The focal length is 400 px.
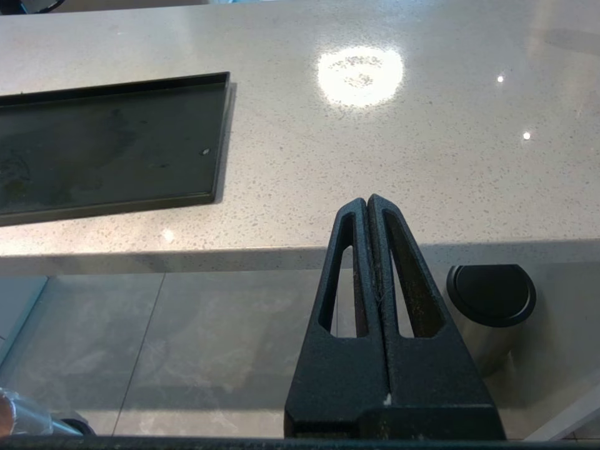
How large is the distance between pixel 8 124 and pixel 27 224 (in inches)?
8.41

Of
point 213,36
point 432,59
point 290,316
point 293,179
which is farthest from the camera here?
point 290,316

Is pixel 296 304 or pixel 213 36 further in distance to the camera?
pixel 296 304

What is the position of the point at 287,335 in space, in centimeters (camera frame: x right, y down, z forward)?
(-3.4, 33.7, 121.3)

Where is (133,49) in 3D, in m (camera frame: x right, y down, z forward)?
(-0.278, -0.296, 0.699)

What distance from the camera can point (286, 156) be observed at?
475 millimetres

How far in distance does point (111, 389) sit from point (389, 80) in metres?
1.127

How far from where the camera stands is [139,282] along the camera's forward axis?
1.400 meters

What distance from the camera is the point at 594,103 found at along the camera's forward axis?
47.8 cm

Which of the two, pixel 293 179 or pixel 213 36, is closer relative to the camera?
pixel 293 179

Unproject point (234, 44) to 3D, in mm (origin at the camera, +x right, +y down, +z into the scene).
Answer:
(-106, -297, 673)

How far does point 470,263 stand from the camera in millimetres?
380

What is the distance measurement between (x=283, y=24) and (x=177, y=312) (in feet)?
3.107

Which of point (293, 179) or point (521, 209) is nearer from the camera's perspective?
point (521, 209)

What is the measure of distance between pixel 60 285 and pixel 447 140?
4.642ft

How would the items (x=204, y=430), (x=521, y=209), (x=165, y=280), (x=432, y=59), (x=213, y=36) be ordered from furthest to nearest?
(x=165, y=280) → (x=204, y=430) → (x=213, y=36) → (x=432, y=59) → (x=521, y=209)

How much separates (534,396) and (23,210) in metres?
1.111

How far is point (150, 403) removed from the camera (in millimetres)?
1138

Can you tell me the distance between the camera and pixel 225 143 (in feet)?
1.654

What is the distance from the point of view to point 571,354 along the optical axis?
2.556 feet

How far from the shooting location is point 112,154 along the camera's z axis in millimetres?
510

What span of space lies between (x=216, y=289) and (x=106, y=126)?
0.875 m

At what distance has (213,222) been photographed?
16.51 inches
